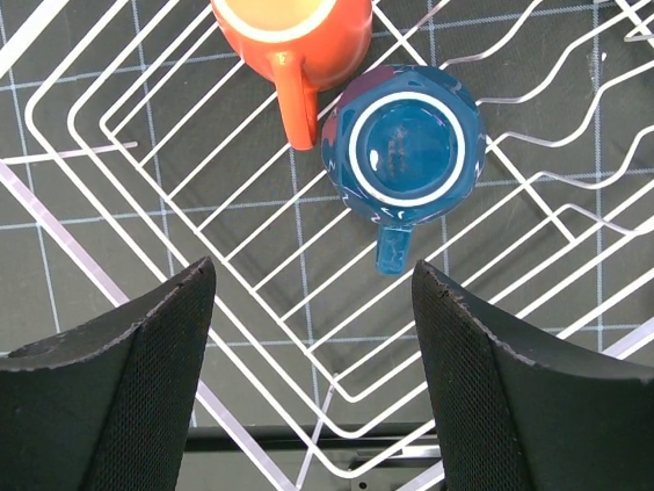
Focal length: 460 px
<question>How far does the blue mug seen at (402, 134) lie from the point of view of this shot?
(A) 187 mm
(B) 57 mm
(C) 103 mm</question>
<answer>(A)</answer>
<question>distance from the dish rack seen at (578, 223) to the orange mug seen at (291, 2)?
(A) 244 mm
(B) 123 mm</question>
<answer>(A)</answer>
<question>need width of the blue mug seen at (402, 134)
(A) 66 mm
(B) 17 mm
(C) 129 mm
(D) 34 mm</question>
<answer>(A)</answer>
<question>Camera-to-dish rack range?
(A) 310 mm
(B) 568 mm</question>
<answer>(A)</answer>
